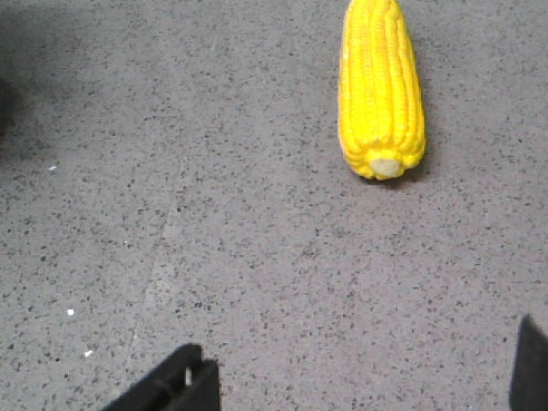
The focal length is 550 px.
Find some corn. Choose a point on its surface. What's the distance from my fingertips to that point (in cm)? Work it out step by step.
Where the fingertips would meet: pixel (365, 379), depth ≈ 11.7 cm
Corn: pixel (381, 114), depth ≈ 31.0 cm
Ahead = object depth − fingertip depth = 31.0 − 11.7 = 19.3 cm
Right of the fingertips ≈ 1.4 cm
Down from the fingertips ≈ -9.7 cm
Straight-line distance = √(ahead² + right² + down²) = √(19.3² + 1.4² + (-9.7)²) = 21.6 cm
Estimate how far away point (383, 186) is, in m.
0.34
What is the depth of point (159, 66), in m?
0.40
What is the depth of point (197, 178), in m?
0.34
